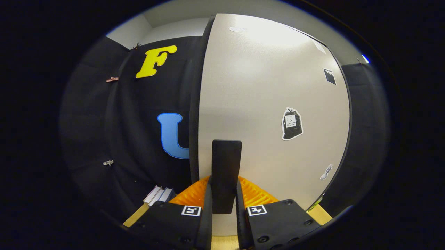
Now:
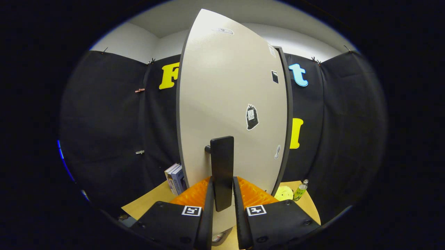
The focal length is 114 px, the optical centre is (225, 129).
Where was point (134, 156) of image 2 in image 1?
[101, 168]
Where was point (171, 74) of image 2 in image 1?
[155, 59]
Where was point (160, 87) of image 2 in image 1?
[137, 76]
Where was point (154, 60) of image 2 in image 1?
[139, 45]
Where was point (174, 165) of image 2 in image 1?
[155, 189]
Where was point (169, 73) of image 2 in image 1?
[152, 59]
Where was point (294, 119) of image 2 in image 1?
hidden
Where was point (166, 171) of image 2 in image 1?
[145, 196]
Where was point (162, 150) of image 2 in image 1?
[134, 160]
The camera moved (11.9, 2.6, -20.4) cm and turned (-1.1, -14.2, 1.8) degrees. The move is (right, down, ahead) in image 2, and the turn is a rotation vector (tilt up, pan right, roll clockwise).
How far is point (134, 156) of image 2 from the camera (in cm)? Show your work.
Match in image 1: (101, 168)
Lens distortion: too large to triangulate
Estimated depth ≈ 79.9 cm
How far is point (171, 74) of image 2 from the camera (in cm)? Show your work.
Match in image 1: (155, 59)
Lens distortion: too large to triangulate
Estimated depth ≈ 80.4 cm
